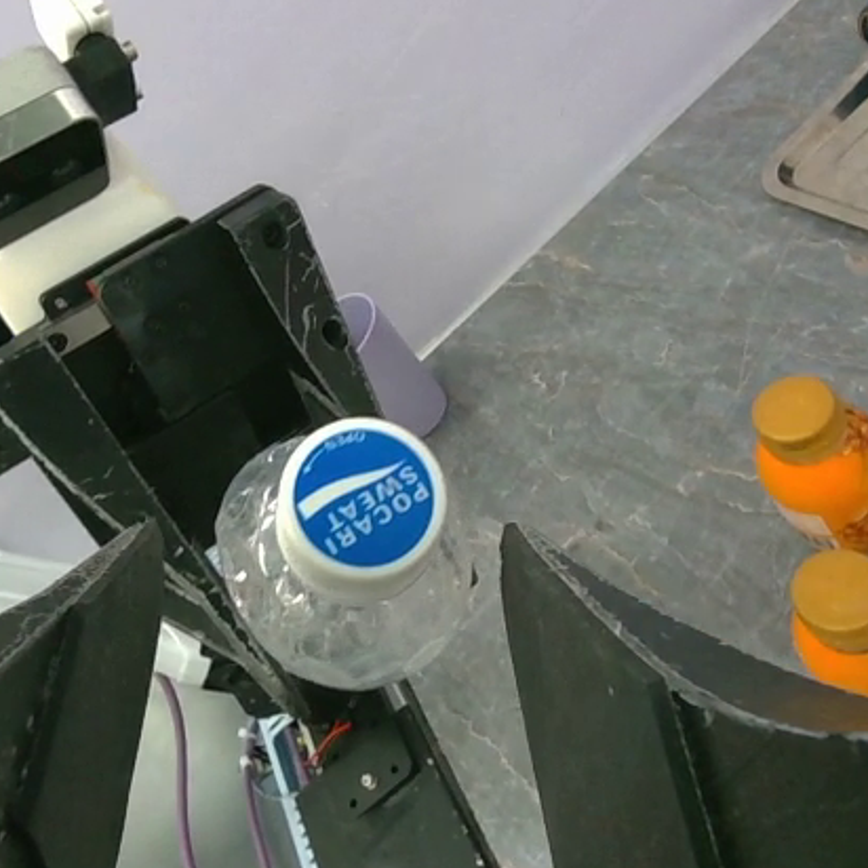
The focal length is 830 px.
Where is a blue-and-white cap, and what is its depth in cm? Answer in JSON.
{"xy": [363, 485], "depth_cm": 14.3}
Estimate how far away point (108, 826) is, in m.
0.114
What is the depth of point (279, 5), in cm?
66.0
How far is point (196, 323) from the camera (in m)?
0.244
